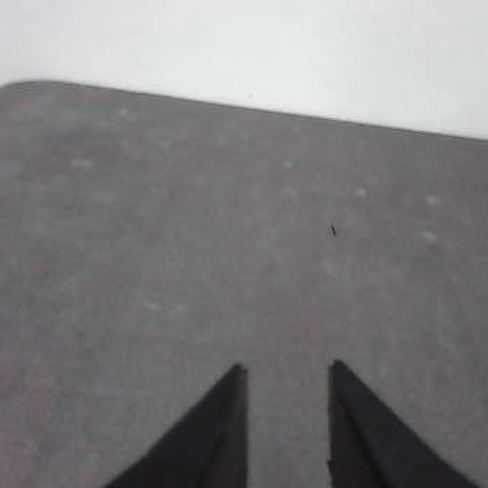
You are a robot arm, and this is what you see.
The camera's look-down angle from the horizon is 30°.
